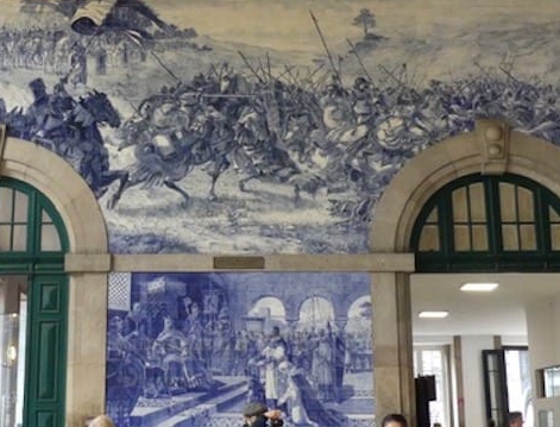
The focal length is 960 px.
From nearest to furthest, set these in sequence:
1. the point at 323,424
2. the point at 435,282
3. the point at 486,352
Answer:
the point at 323,424, the point at 435,282, the point at 486,352

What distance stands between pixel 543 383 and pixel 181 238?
29.7 feet

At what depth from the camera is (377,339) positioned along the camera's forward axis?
12193 millimetres

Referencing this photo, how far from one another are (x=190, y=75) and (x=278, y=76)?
1.19m

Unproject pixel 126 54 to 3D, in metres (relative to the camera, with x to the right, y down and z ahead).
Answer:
(-2.08, -2.17, 13.00)

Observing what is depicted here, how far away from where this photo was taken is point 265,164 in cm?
1267

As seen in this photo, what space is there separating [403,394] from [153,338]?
3205 mm

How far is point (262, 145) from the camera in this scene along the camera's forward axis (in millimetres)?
12733

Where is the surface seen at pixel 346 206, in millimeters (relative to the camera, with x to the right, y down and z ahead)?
(864, -93, 12604)

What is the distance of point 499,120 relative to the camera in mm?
12845

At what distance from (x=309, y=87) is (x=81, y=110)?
308 centimetres

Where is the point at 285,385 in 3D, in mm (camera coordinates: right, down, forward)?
(73, 2160, 12108)

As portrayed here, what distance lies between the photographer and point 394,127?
12.9 meters

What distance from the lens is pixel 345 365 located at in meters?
12.2

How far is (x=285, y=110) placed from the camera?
12848mm

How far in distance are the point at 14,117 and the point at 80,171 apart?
1.21 m

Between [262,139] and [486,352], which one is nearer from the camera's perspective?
[262,139]

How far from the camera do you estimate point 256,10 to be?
1314 centimetres

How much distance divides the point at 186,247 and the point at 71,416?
256 centimetres

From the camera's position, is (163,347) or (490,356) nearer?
(163,347)

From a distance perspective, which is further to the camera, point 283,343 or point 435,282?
point 435,282

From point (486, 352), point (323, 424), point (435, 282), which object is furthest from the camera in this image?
point (486, 352)

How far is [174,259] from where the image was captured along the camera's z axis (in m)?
12.3
